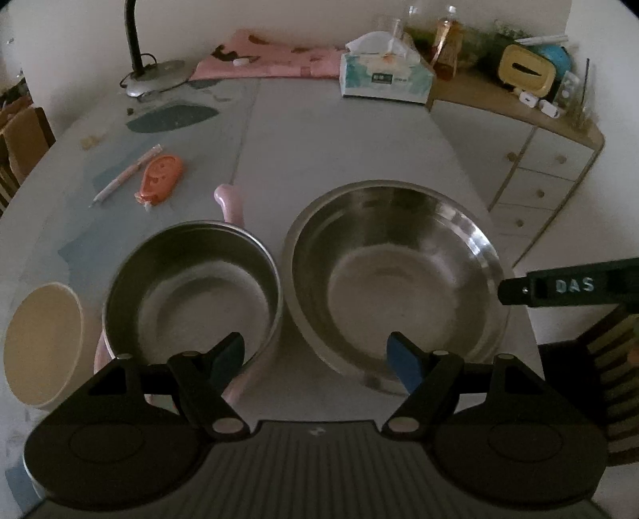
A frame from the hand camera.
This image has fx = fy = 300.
<question>Need depth of the large steel bowl at (395, 280) from the camera. Give it in inches. Say it as you would aloud.</question>
<answer>Ten inches.</answer>
<question>How much farther off is the lamp at (156, 74) than the orange tape dispenser at (160, 178)? Give it in inches. Say it as you would aloud.</question>
<answer>Eight inches.</answer>
<question>Which is the more distant of the smaller steel pot at (192, 296) and the tissue box at (385, 78)?</question>
<answer>The tissue box.</answer>
<question>Is the grey table at (320, 140) or pixel (69, 315) the nearer one?</question>
<answer>Pixel (69, 315).</answer>
<question>Tell me the distance between pixel (411, 308) and the tissue box at (385, 78). Give it in inches. Say it as you would aloud.</question>
<answer>Sixteen inches.</answer>
<question>how far past pixel (322, 412) is the pen at (128, 174), depth-wise
Give it in inches. Say it as you would aloud.</question>
<answer>Five inches.</answer>
<question>Is pixel (491, 134) farther from the camera than pixel (466, 266)?</question>
<answer>Yes.</answer>
<question>What distance separates pixel (556, 148) from the camera? Give it in inches. Say it as you would aloud.</question>
<answer>Twenty-two inches.</answer>
